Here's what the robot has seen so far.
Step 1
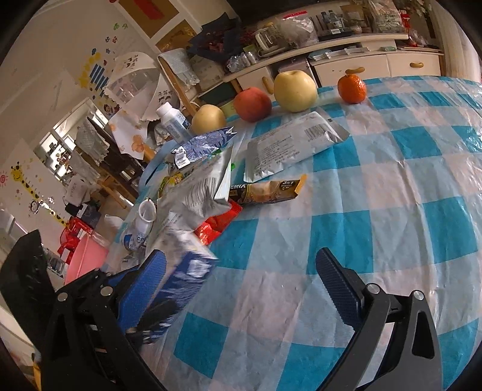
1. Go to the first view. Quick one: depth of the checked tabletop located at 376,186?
143 mm
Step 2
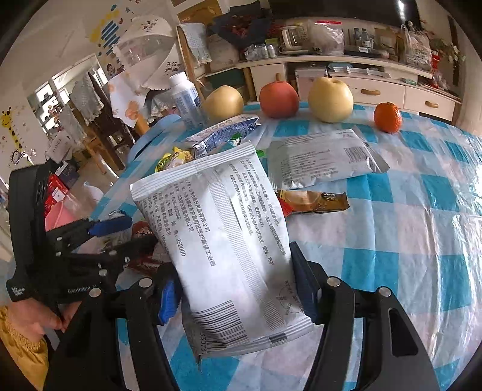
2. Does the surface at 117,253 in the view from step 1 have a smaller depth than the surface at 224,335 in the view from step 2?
nope
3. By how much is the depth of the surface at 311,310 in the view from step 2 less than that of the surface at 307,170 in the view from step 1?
137 mm
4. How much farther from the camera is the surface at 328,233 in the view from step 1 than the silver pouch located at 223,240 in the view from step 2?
53 mm
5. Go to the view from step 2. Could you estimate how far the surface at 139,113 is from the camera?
1111 mm
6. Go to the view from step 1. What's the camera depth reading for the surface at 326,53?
847 mm
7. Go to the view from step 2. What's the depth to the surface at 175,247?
89 mm
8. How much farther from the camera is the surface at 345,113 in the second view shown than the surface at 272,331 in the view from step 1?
123 mm
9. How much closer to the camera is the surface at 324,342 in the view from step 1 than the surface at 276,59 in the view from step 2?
852 mm
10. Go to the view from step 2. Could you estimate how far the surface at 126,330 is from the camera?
131 mm
